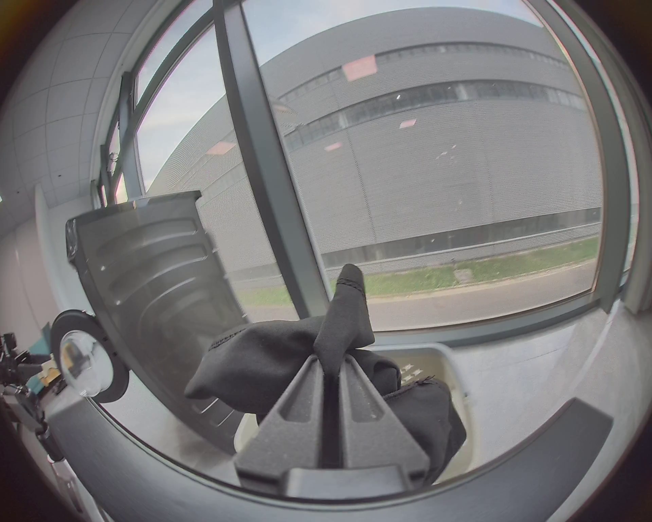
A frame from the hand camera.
What's the distance to the spot at pixel 198,282 from the camera position?

18.2 inches.

Roughly how much farther back than the spot at pixel 168,224 is the spot at pixel 473,305?

My estimate is 6.9 inches.

Which is farther from the spot the photo was taken from, the spot at pixel 186,215 or the spot at pixel 445,353?

The spot at pixel 186,215.

Is the spot at pixel 488,255 or is the spot at pixel 201,339 the farther one from the camera?

The more distant is the spot at pixel 488,255.

